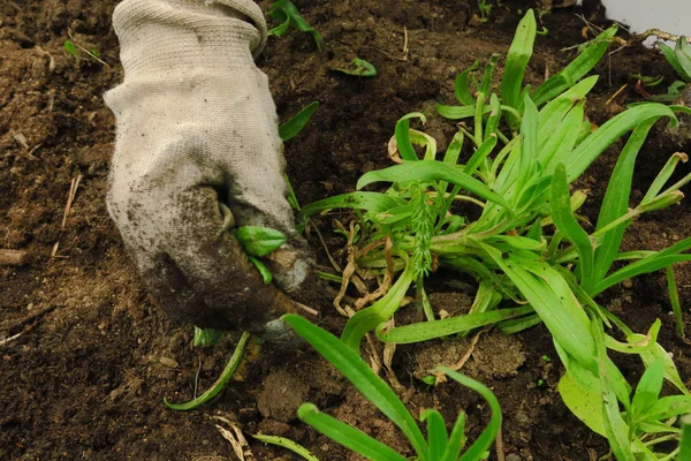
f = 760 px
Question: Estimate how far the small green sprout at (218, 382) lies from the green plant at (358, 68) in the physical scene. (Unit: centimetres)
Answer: around 21.7 centimetres

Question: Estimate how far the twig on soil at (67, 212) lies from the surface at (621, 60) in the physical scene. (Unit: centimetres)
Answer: around 38.1 centimetres

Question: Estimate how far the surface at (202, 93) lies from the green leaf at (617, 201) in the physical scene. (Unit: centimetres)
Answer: around 22.2 centimetres

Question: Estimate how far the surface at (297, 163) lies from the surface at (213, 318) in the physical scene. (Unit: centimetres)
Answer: around 12.6 centimetres

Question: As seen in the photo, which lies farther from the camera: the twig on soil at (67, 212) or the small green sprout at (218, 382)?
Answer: the twig on soil

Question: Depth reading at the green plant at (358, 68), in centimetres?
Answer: around 48.8 centimetres

